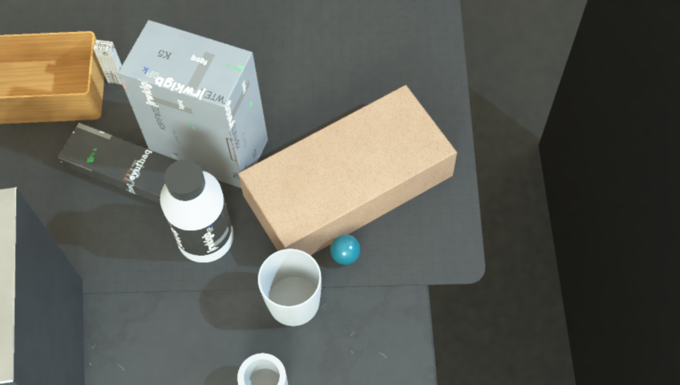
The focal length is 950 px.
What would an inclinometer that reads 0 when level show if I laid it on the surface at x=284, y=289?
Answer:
around 0 degrees
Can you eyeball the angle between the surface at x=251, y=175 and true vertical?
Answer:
around 90 degrees
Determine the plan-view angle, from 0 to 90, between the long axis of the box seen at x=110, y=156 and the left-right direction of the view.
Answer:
around 23 degrees
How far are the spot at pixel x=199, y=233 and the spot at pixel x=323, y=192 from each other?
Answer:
around 110 mm
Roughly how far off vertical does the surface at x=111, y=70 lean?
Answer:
around 0 degrees
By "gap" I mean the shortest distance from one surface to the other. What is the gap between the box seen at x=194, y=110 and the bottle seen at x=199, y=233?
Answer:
around 29 mm
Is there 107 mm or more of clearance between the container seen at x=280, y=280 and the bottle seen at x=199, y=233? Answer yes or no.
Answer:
no
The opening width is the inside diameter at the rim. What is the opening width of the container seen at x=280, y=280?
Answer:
around 48 mm
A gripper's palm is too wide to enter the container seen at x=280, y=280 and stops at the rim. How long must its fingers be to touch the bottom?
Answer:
around 50 mm
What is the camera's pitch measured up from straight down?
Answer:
around 27 degrees
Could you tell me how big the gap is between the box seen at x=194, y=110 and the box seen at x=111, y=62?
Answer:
around 62 mm
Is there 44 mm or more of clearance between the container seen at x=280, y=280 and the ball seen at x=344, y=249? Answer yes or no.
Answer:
no
